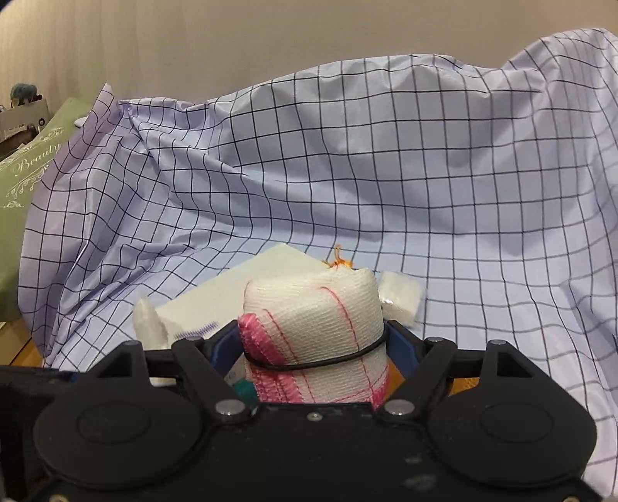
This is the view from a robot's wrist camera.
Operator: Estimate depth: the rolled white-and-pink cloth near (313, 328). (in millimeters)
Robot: 112
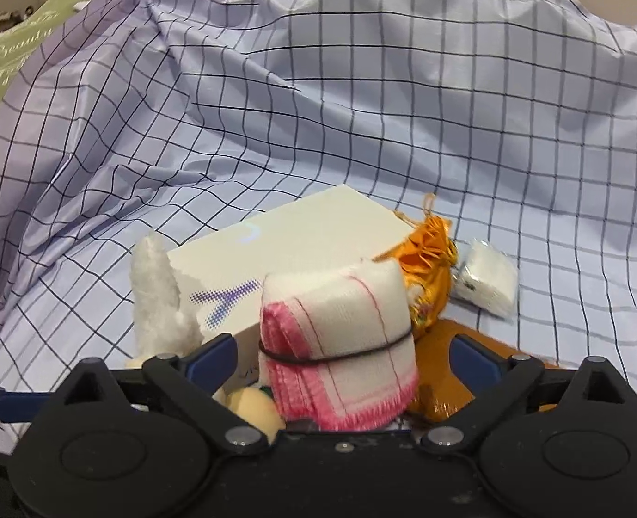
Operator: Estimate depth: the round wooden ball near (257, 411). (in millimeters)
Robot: 166
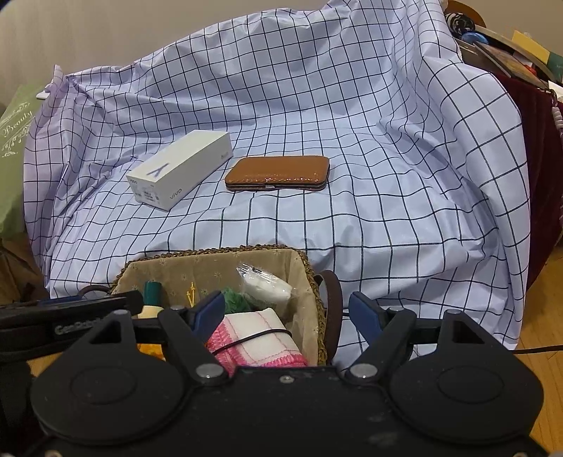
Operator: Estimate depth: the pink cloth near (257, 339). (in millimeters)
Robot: 202
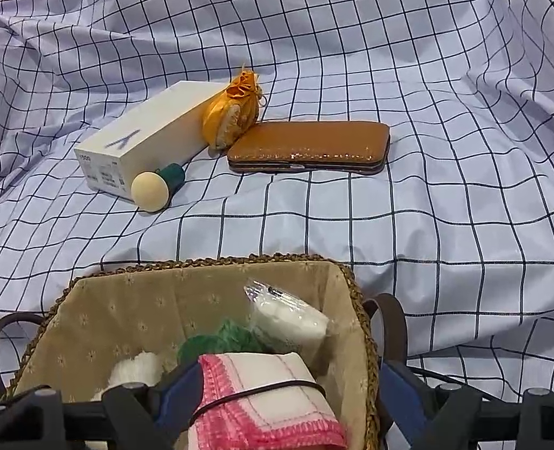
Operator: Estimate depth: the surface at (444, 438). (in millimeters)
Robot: 63
